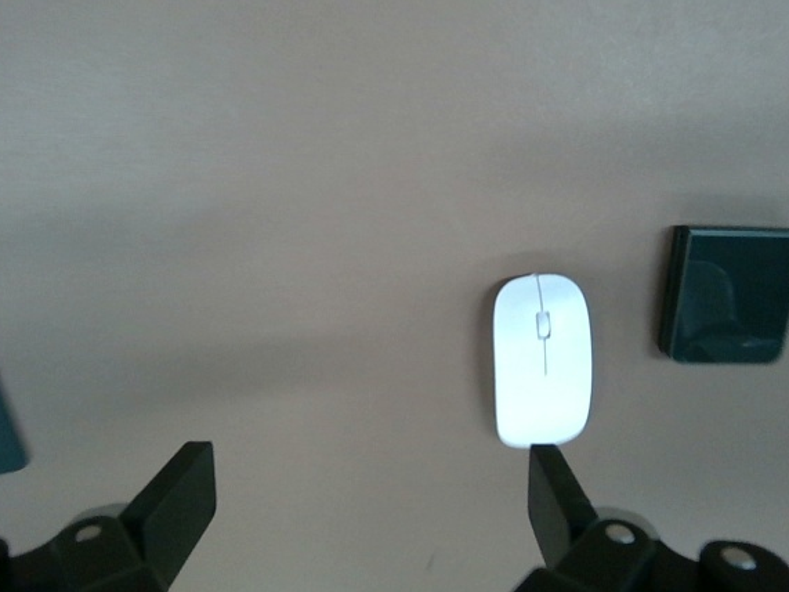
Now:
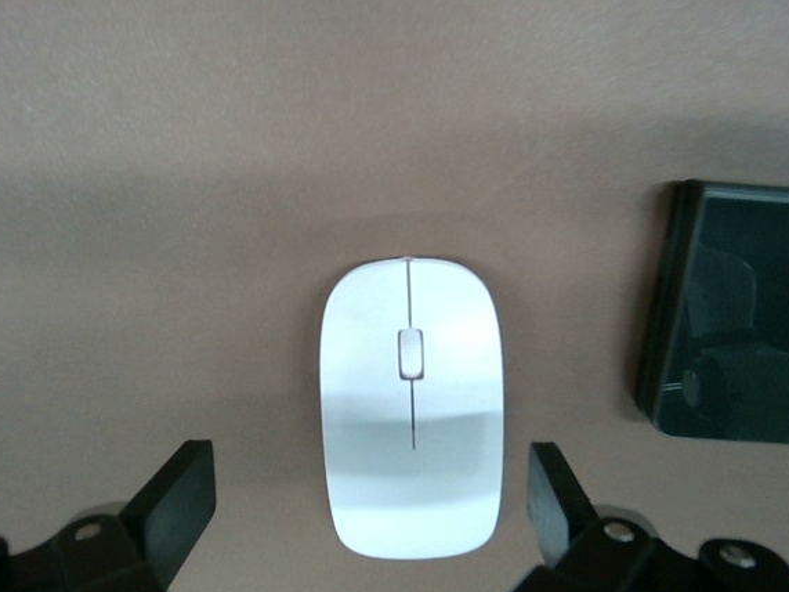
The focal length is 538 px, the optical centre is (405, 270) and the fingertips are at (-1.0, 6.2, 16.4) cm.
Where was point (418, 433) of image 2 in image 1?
[548, 367]
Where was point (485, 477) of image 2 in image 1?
[583, 390]
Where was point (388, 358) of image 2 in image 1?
[531, 327]
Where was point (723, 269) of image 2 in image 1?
[707, 281]
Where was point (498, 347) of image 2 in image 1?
[587, 320]
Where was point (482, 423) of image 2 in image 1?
[581, 361]
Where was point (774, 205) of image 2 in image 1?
[738, 238]
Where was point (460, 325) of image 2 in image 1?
[567, 309]
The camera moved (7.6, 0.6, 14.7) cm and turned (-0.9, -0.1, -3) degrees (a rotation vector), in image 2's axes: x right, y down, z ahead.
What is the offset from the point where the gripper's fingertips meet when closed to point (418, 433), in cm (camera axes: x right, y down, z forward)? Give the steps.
Match in image 1: (548, 367)
Lens distortion: small
With the camera's turn undone = (548, 367) rotated by (0.9, 0.1, 3) degrees = (544, 366)
Shift in x = 544 − 418 = 126 px
Pixels from centre = 544 − 405 = 139 px
Depth = (focal length × move right − pixels from centre × move ahead) ÷ shift = (538 × 7.6 − 139 × 14.7) ÷ 126 = (4088.8 − 2043.3) ÷ 126 = 2045.5 ÷ 126 = 16.2 cm
Right of the camera = (x − centre x) × depth ÷ focal length = (418 − 405) × 16.2 ÷ 538 = 0.4 cm
Down from the camera = (y − centre y) × depth ÷ focal length = (433 − 270) × 16.2 ÷ 538 = 4.9 cm
From the fingertips = (right, down, depth) − fingertips = (0.4, 4.9, 16.2) − (-1.0, 6.2, 16.4) = (1.4, -1.3, -0.2) cm
Between the fingers? maybe
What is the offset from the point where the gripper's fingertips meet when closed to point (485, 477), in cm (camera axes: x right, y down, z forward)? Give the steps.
Match in image 1: (583, 390)
Lens distortion: small
With the camera's turn undone = (583, 390) rotated by (0.9, 0.1, 3) degrees = (577, 390)
Shift in x = 577 − 485 = 92 px
Pixels from centre = 577 − 405 = 172 px
Depth = (focal length × move right − pixels from centre × move ahead) ÷ shift = (538 × 7.6 − 172 × 14.7) ÷ 92 = (4088.8 − 2528.4) ÷ 92 = 1560.4 ÷ 92 = 17.0 cm
Right of the camera = (x − centre x) × depth ÷ focal length = (485 − 405) × 17.0 ÷ 538 = 2.5 cm
Down from the camera = (y − centre y) × depth ÷ focal length = (477 − 270) × 17.0 ÷ 538 = 6.5 cm
From the fingertips = (right, down, depth) − fingertips = (2.5, 6.5, 17.0) − (-1.0, 6.2, 16.4) = (3.5, 0.3, 0.6) cm
Between the fingers? maybe
